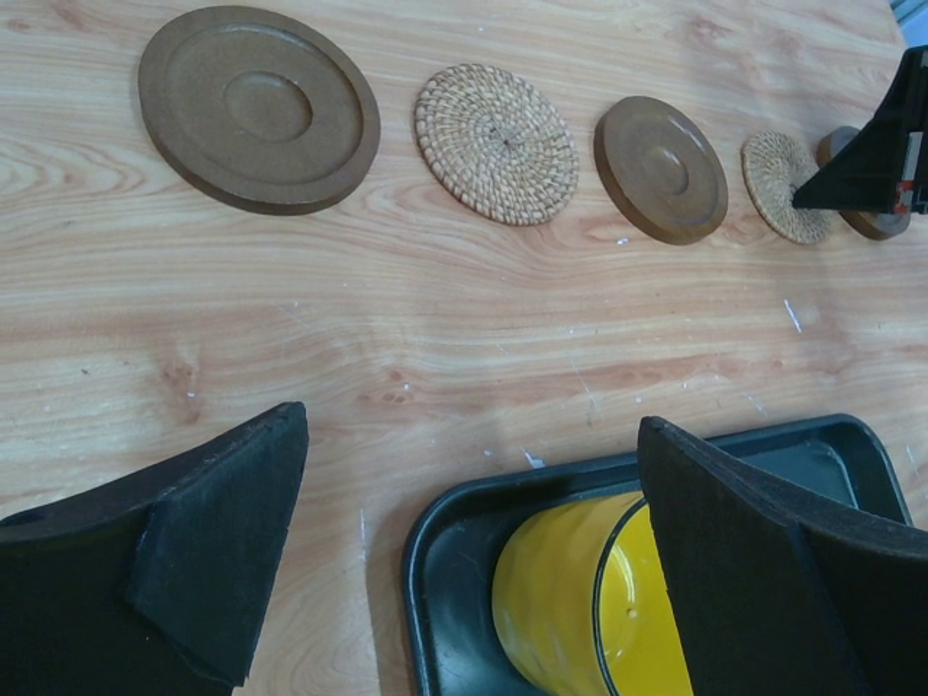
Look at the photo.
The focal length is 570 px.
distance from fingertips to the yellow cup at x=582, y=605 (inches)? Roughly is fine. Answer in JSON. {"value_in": 3}
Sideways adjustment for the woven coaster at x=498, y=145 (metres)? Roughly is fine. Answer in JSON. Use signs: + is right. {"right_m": 0.01}
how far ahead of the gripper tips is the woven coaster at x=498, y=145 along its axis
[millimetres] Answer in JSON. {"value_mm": 223}
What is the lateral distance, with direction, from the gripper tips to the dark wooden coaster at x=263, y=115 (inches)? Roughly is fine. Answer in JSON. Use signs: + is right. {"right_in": -4}
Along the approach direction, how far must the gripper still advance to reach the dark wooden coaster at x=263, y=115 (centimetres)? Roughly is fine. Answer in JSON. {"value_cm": 18}
